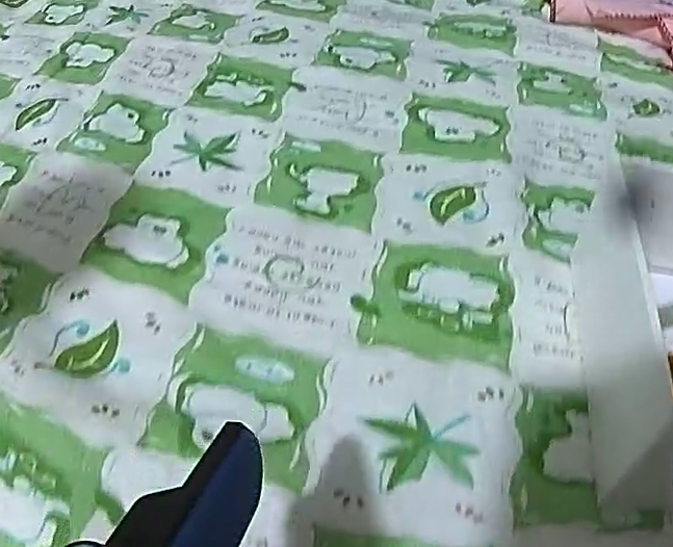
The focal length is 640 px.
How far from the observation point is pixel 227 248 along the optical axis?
8.09 inches

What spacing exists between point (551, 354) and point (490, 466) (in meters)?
0.044

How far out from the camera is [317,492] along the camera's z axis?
0.151 meters

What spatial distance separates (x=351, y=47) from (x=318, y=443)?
8.14 inches

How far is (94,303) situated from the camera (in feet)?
0.616

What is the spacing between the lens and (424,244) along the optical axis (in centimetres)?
21.0

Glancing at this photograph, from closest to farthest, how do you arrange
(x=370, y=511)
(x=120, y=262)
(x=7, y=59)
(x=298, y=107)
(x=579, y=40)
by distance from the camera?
(x=370, y=511) < (x=120, y=262) < (x=298, y=107) < (x=7, y=59) < (x=579, y=40)

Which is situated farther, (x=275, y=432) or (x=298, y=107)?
(x=298, y=107)

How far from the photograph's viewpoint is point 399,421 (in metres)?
0.166

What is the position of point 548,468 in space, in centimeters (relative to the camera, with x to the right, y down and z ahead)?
(5.4, 5.2, 15.7)

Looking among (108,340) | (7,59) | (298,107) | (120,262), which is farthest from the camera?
(7,59)

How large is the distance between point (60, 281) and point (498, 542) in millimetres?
150

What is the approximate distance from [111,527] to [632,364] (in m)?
0.134

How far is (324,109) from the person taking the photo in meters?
0.262

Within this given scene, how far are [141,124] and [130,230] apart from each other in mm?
63

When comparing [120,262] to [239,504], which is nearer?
[239,504]

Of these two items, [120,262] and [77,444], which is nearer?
[77,444]

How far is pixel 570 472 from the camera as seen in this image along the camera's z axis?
156 millimetres

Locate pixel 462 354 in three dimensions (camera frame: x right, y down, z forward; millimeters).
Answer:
(36, 23, 181)

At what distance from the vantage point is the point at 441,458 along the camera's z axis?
15.9 centimetres

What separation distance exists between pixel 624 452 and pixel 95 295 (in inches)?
6.17

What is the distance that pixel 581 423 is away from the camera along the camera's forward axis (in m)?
0.167

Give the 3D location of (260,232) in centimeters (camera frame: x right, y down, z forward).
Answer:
(-2.5, -1.3, 21.0)
